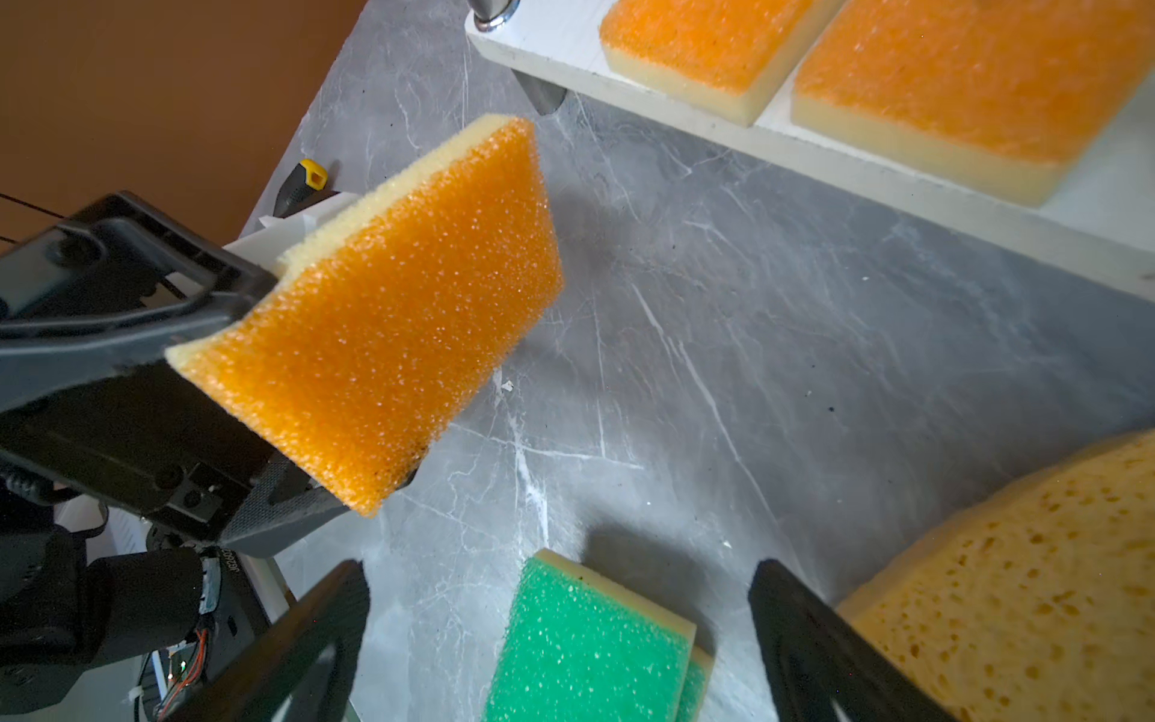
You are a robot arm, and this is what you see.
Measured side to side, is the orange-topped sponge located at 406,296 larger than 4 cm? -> yes
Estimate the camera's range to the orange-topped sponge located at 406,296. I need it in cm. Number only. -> 11.2
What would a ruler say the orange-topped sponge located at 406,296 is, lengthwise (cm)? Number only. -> 11.2
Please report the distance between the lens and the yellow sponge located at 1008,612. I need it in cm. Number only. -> 11.3
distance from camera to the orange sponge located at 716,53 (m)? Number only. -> 0.135
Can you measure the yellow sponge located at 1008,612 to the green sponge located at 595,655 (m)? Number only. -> 0.123
